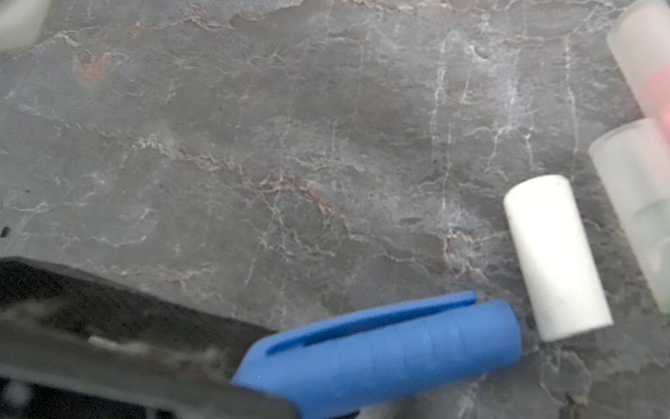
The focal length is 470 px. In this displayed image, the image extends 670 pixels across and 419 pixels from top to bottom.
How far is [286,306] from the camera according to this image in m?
0.138

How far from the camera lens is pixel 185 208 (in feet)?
0.551

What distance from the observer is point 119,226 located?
7.10 inches

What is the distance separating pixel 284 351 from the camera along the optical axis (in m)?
0.090

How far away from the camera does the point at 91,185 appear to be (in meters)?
0.194

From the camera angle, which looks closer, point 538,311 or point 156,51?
point 538,311

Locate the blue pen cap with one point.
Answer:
(387, 350)

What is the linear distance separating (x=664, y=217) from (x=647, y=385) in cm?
3.3

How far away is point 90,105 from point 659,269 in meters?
0.209

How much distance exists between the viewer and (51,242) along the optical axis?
0.641 feet

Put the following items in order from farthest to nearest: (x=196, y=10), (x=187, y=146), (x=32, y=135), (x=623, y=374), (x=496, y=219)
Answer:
(x=32, y=135), (x=196, y=10), (x=187, y=146), (x=496, y=219), (x=623, y=374)

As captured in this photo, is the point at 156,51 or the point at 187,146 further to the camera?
the point at 156,51

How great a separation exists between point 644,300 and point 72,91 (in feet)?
0.731

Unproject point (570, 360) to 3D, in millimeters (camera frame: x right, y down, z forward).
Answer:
(52, 31, 97)

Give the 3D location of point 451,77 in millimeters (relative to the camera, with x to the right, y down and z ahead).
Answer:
(34, -36, 131)

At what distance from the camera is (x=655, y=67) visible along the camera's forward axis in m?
0.090

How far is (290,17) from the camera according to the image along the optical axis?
0.171 metres

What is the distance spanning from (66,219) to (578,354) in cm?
18.0
